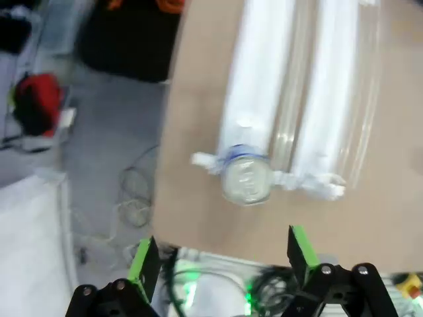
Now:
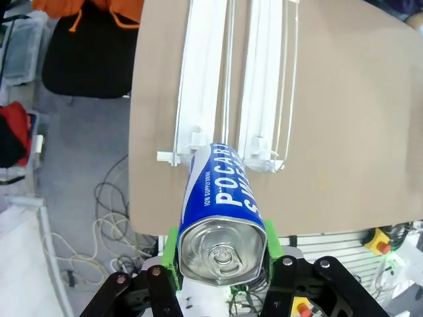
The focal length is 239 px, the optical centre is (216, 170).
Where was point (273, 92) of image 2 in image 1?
[343, 103]
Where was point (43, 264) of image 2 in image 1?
[55, 239]
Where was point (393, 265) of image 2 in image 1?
[416, 310]
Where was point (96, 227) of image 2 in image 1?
[116, 211]
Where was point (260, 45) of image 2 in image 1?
[335, 45]
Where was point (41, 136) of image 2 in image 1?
[72, 110]
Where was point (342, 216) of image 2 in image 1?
[385, 256]
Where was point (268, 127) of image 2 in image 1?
[332, 145]
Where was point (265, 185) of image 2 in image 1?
[315, 212]
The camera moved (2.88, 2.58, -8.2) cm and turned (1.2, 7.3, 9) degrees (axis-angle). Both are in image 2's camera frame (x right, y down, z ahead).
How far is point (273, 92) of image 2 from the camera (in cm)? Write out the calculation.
Match in image 1: (343, 103)
Lens distortion: too large to triangulate
Depth by eye ≈ 43.7 cm
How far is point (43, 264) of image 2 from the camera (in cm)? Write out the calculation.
Match in image 1: (55, 239)
Lens distortion: too large to triangulate
Depth by eye ≈ 132.2 cm
